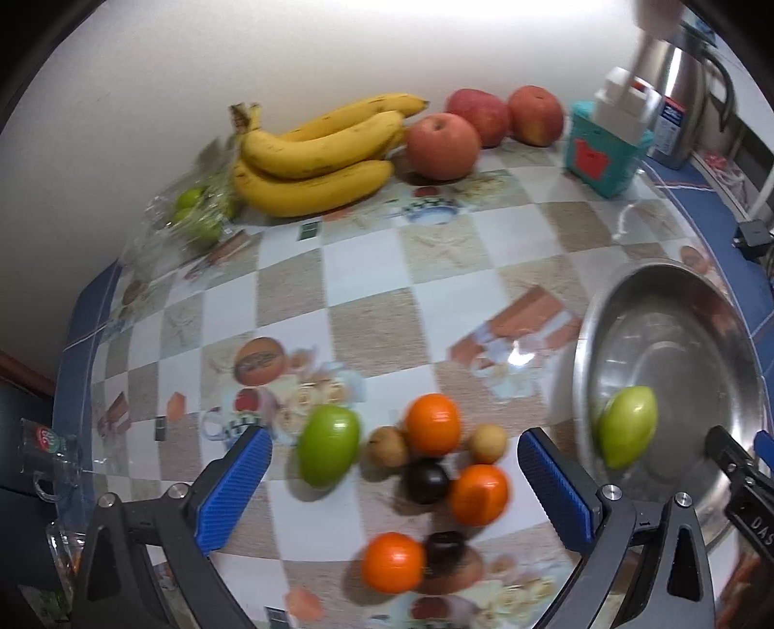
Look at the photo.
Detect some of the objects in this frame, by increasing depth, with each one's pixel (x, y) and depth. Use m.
- green lime: [628, 424]; 0.127 m
- dark purple fruit: [445, 551]; 0.134 m
- dark purple fruit: [426, 482]; 0.148 m
- green mango: [327, 446]; 0.156 m
- teal plastic container: [608, 164]; 0.191 m
- red apple: [444, 146]; 0.219 m
- yellow banana: [265, 152]; 0.224 m
- red apple: [537, 117]; 0.232 m
- red apple: [489, 116]; 0.235 m
- yellow banana: [337, 120]; 0.237 m
- clear plastic bag: [186, 220]; 0.246 m
- yellow banana: [273, 196]; 0.249 m
- green lime: [205, 233]; 0.264 m
- green lime: [231, 207]; 0.281 m
- green lime: [189, 198]; 0.296 m

